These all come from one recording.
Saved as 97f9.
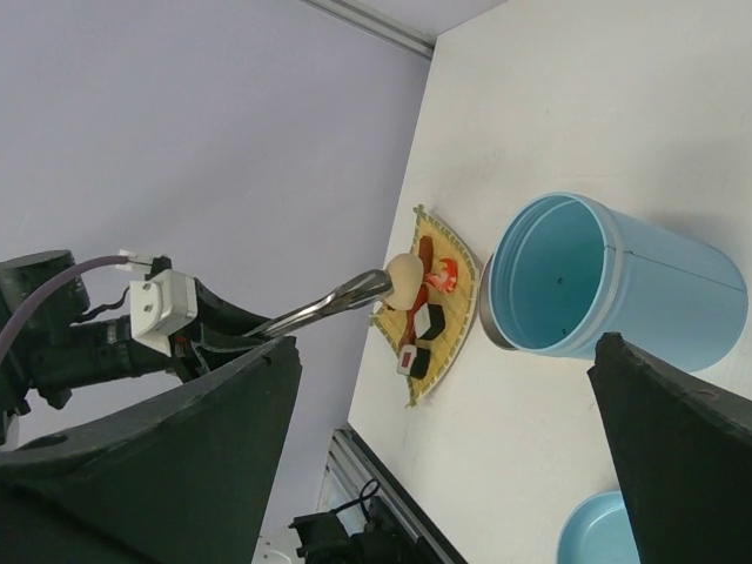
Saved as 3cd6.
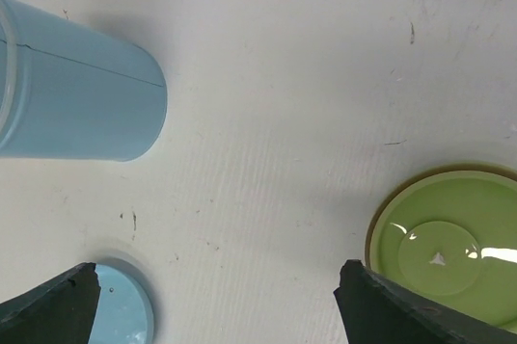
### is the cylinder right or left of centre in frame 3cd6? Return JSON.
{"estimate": "left"}

